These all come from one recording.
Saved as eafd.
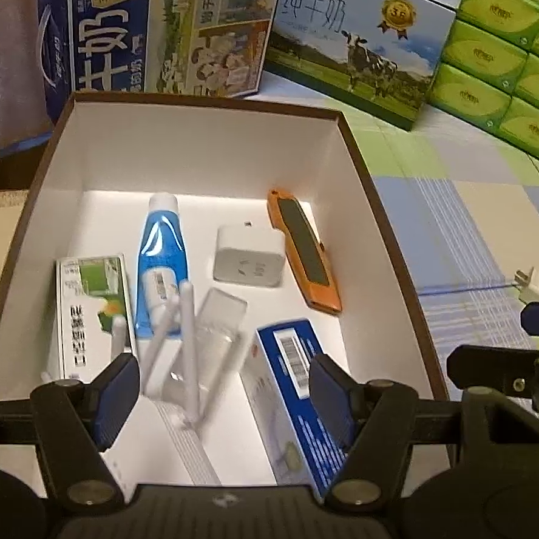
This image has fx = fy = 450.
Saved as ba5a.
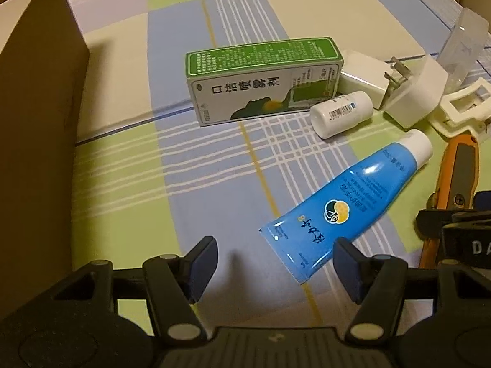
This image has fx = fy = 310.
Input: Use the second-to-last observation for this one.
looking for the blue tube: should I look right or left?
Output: Left
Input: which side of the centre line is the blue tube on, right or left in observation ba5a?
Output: Right
